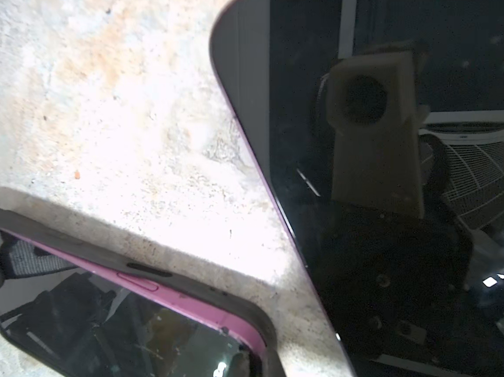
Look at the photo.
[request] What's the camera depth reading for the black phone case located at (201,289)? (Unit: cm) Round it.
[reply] 11 centimeters.
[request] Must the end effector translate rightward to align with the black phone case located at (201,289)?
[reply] Nope.
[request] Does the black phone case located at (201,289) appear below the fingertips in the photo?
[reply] Nope.
